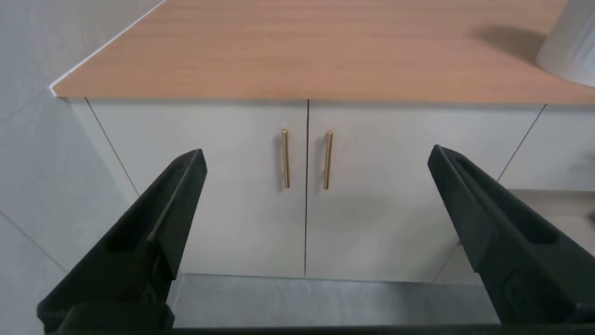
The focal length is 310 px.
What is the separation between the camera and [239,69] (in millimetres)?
556

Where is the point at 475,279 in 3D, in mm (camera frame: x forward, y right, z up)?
(948, 567, -336)

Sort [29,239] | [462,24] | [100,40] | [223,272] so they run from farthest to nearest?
[223,272] → [462,24] → [100,40] → [29,239]

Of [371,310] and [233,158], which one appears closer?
[233,158]

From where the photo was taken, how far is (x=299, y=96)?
50.5 centimetres

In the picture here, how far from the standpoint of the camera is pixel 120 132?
0.591 meters

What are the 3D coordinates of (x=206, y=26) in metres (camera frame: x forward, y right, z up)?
(0.742, -0.220, 0.362)

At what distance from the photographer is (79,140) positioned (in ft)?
1.927

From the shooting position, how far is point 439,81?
0.534 metres

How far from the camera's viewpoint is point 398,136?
569 mm

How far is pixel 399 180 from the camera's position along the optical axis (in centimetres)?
65.4

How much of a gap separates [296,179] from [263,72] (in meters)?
0.234

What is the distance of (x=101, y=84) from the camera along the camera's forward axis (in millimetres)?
514

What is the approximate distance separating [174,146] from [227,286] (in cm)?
64.0

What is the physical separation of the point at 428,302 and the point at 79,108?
112.1cm

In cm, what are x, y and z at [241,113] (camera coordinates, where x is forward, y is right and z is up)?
(54.6, -9.8, 10.8)

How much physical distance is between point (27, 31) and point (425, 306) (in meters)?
1.217

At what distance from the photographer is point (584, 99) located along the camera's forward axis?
1.648 ft

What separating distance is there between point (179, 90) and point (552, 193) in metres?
0.893

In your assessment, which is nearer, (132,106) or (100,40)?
(132,106)

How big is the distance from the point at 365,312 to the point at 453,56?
805 millimetres

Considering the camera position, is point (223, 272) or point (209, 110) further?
point (223, 272)

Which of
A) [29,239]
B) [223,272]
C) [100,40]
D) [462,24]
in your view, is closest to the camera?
[29,239]
